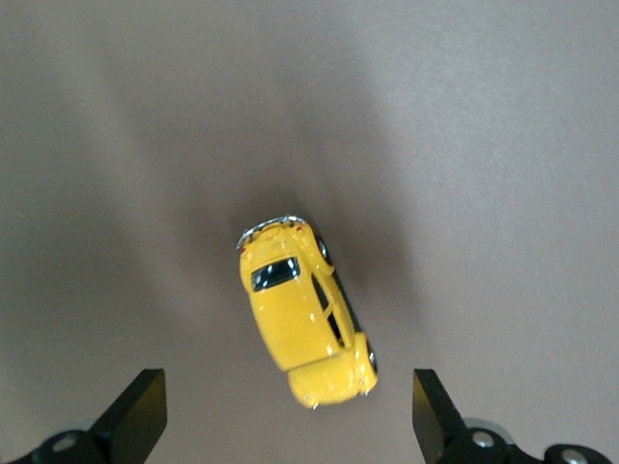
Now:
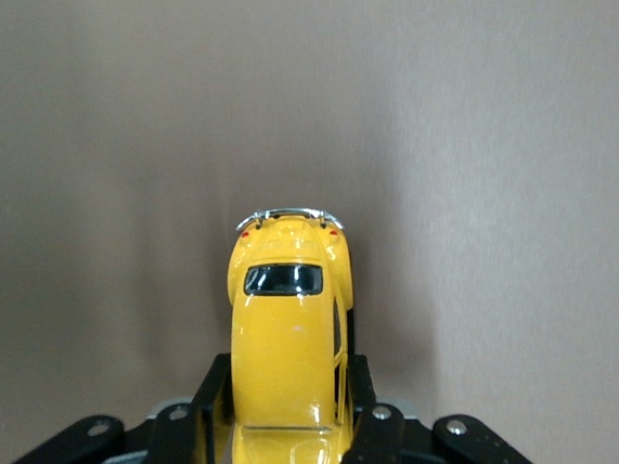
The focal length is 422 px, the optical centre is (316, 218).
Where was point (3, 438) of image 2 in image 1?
[123, 349]
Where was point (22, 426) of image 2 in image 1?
[131, 338]
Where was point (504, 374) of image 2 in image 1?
[448, 210]
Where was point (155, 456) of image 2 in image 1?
on the gripper
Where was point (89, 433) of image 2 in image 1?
on the gripper
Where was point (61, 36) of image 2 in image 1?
[60, 55]
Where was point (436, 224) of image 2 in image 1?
[370, 115]
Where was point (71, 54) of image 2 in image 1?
[71, 67]
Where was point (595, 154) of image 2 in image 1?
[475, 25]
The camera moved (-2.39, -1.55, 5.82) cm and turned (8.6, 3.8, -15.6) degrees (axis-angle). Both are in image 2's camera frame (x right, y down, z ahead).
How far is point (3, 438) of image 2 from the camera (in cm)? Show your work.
Same point in image 1: (123, 349)
Lens distortion: small
Corrected for the turn = (123, 349) rotated by (-8.6, -3.8, 15.6) degrees = (37, 360)
Parallax in y = 360 - 438 = -78 px
Pixels from centre = 360 - 218 = 142 px
Depth = (focal length * move down - pixels from centre * move ahead) / parallax = (422 * (-1.55) - 142 * 5.82) / (-78) = (-654.1 - 826.44) / (-78) = -1480.54 / (-78) = 19.0 cm
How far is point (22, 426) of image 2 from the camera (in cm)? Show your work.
Same point in image 1: (131, 338)
Lens distortion: small
Corrected for the turn = (131, 338) rotated by (-8.6, -3.8, 15.6) degrees = (50, 351)
Parallax in y = 351 - 426 = -75 px
Pixels from centre = 351 - 218 = 133 px
Depth = (focal length * move down - pixels from centre * move ahead) / parallax = (422 * (-1.55) - 133 * 5.82) / (-75) = (-654.1 - 774.06) / (-75) = -1428.16 / (-75) = 19.0 cm
